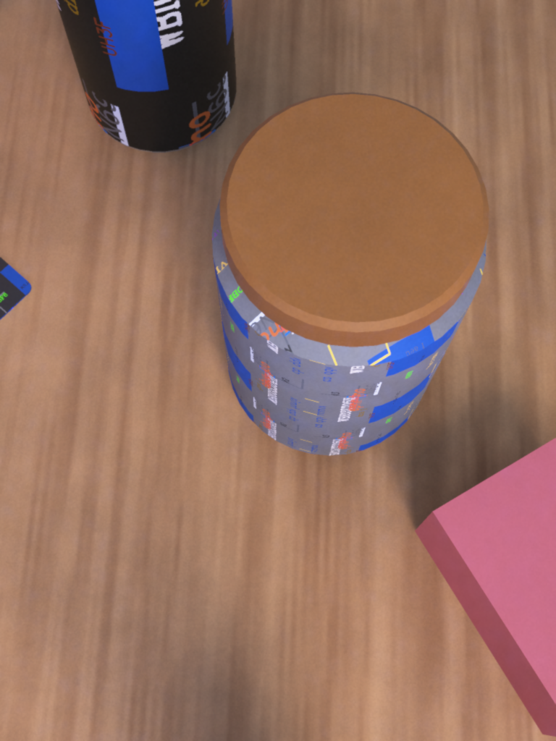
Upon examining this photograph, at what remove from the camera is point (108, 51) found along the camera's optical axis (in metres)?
0.34

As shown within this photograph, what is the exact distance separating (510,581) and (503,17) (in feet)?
0.87

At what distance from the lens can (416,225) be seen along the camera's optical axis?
9.80 inches

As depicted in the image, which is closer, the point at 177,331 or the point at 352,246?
the point at 352,246

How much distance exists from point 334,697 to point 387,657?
0.02 meters

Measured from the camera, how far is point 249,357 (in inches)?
11.35

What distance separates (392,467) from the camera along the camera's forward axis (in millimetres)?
360

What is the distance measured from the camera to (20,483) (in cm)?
35.7

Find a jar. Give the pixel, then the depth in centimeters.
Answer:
(344,266), 24.5 centimeters

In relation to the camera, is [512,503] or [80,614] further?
[80,614]

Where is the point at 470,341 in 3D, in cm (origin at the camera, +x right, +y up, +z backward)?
(7.8, 1.2, -37.8)

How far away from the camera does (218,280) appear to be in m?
0.27

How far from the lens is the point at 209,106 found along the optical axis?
1.260 ft

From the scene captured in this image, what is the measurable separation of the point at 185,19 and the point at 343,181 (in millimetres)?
116

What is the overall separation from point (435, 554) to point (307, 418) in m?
0.08

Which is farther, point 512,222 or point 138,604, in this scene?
point 512,222

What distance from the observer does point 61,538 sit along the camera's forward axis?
351 millimetres

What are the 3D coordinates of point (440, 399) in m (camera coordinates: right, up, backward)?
(0.065, -0.011, -0.369)
